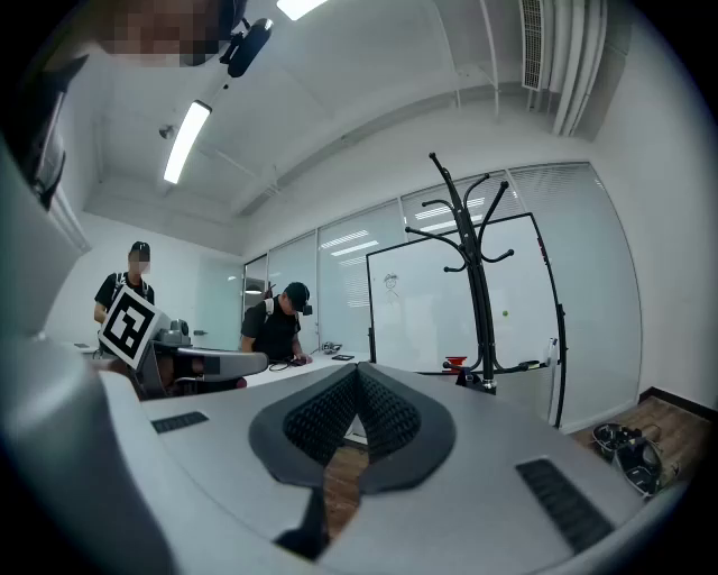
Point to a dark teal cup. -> not in view
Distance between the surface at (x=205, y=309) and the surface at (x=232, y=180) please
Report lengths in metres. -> about 2.28 m
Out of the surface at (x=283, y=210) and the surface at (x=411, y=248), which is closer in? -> the surface at (x=411, y=248)
